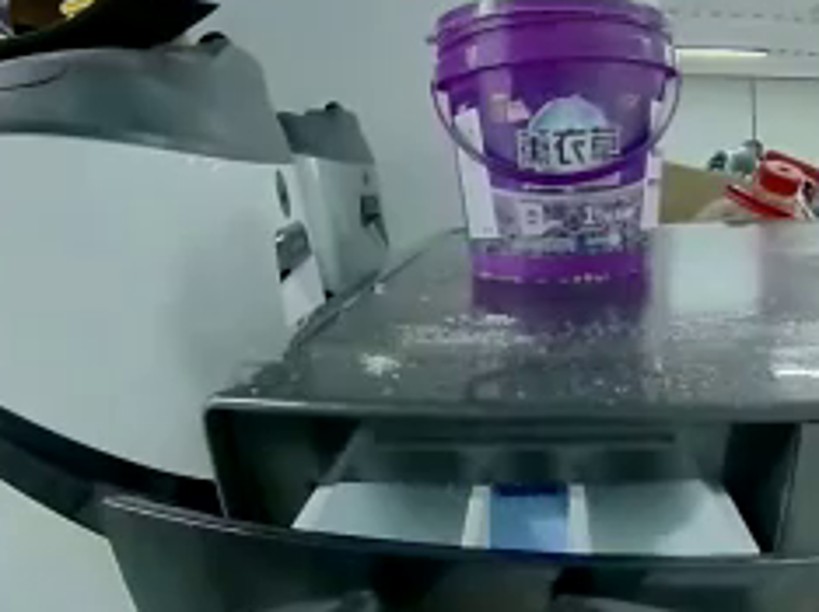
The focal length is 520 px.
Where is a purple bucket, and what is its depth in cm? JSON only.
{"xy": [554, 89], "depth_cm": 29.4}
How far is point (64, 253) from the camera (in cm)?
33.7
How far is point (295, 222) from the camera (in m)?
0.61
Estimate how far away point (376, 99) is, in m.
1.50
